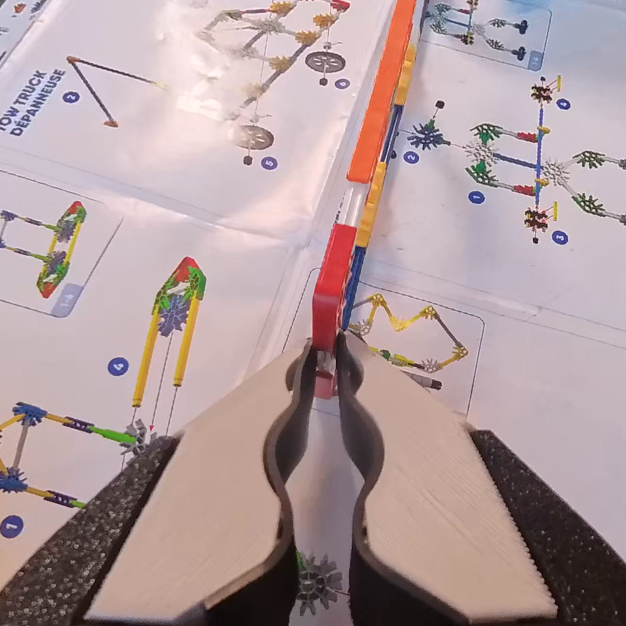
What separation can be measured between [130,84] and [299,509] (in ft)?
0.647

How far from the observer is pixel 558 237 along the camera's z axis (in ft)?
0.663

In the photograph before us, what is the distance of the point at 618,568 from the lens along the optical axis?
62 millimetres

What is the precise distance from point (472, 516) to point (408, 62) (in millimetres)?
202

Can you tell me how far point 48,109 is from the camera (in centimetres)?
22.2

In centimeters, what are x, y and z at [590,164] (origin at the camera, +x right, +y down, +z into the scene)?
(12.6, -6.4, 22.2)

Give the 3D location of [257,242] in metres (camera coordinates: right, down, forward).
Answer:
(-0.021, -0.025, 0.195)

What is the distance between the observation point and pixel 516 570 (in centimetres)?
6.3

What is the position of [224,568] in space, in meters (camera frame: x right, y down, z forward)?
(-0.013, 0.038, 0.065)

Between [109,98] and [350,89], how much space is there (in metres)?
0.106

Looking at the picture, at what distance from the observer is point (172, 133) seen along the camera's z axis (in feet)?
0.720

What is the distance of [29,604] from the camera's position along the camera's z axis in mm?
60

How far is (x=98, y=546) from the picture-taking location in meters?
0.069

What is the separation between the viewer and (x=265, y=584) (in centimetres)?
6.3

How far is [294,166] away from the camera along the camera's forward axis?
0.703 ft

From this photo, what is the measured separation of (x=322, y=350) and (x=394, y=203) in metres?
0.097
